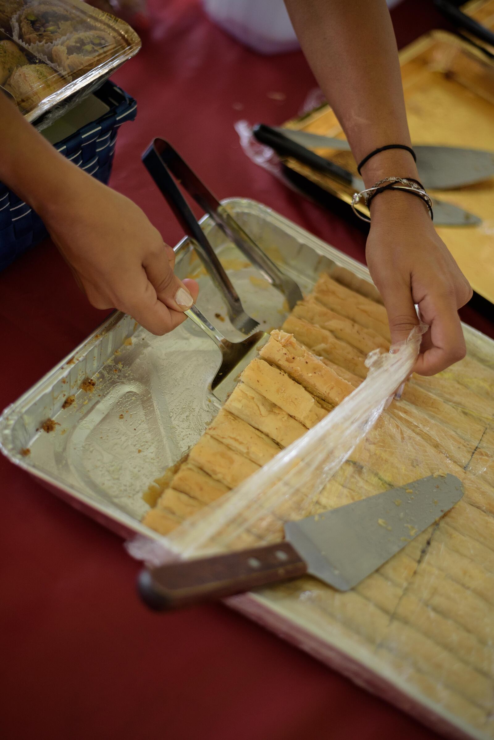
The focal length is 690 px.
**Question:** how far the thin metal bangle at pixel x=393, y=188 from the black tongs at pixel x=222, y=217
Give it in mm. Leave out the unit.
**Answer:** 163

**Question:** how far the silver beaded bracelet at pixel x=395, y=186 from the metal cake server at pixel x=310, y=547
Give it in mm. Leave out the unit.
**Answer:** 298

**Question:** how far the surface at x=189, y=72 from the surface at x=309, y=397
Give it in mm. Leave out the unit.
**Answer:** 459

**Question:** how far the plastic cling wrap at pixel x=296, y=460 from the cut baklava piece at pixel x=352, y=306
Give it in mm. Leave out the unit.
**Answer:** 188

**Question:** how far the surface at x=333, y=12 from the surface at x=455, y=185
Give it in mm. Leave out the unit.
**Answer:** 263

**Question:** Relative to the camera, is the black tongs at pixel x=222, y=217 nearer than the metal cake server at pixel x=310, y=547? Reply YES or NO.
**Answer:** NO

